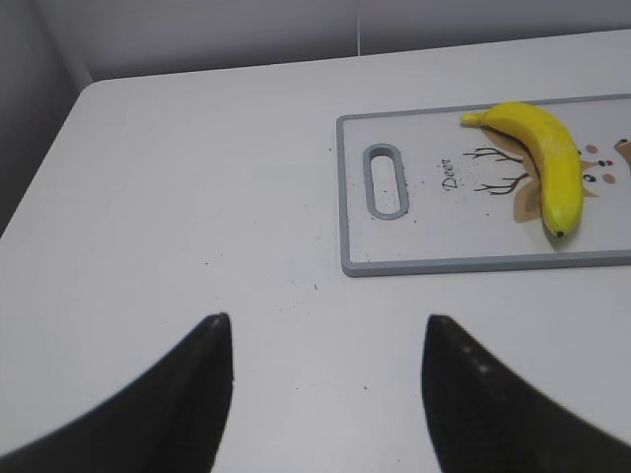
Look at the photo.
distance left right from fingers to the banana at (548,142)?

That's 21.5 cm to the right.

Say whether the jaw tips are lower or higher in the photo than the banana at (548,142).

The jaw tips are lower in the photo.

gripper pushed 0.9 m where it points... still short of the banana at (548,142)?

no

